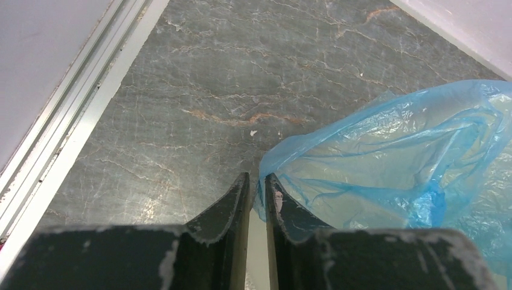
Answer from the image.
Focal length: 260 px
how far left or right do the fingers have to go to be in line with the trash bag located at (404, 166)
0.072m to the right or so.
